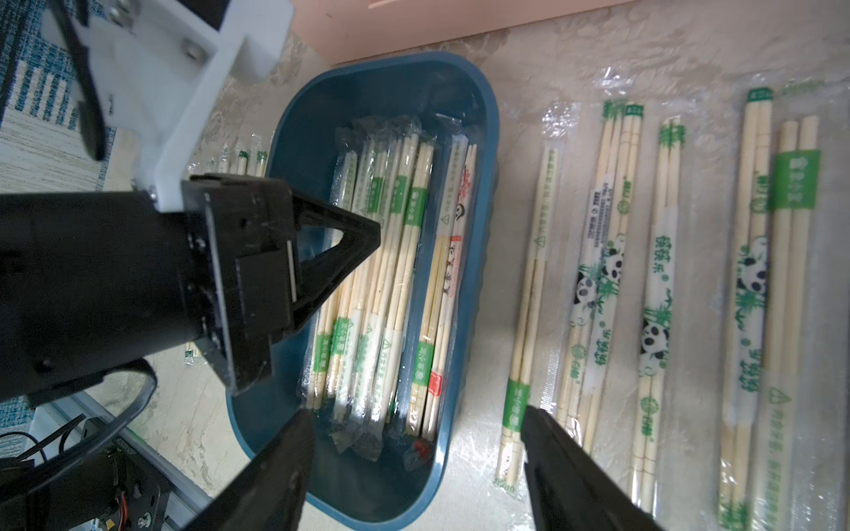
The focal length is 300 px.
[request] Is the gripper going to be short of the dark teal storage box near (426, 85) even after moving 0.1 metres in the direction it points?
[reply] Yes.
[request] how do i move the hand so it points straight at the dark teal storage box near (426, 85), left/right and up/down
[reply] 0.003 metres right and 0.097 metres up.
